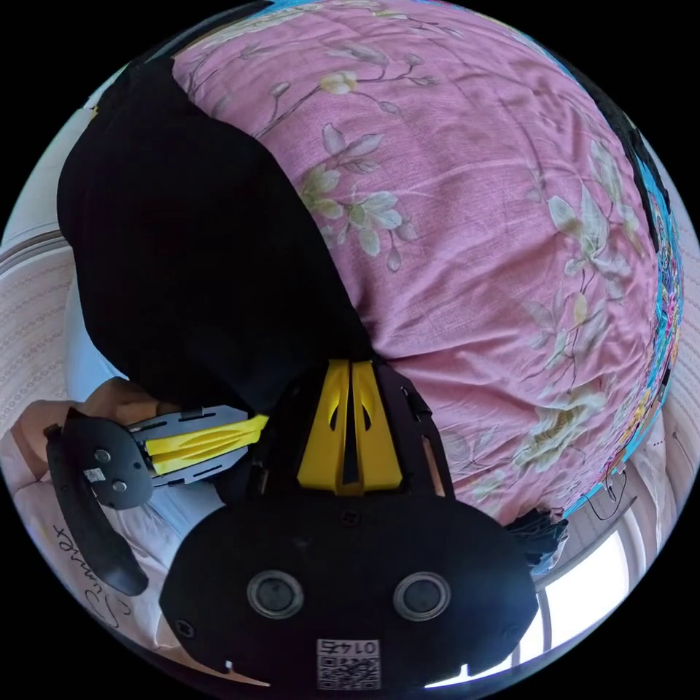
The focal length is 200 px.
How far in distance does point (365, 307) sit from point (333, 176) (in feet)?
0.323

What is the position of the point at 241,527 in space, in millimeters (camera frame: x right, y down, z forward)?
(-29, 45, 39)

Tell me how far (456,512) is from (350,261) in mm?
148

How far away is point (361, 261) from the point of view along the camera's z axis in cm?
13.4

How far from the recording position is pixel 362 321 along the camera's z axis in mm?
153

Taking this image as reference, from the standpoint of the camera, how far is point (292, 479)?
58 mm

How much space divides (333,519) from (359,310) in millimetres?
132

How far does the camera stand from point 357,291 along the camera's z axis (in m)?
0.144

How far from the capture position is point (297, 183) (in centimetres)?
11.4

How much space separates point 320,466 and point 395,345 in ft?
0.378

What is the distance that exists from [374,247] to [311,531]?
15.1cm

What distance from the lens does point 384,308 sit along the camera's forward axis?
0.143 metres

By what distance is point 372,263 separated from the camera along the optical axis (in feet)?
0.435

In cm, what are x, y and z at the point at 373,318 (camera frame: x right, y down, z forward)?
(1.8, -3.0, 14.9)

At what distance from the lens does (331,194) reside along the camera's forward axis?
0.115 metres

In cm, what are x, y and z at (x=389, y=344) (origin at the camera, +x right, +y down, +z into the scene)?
(3.2, -1.1, 15.8)

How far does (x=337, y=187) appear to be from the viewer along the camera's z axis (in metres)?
0.111
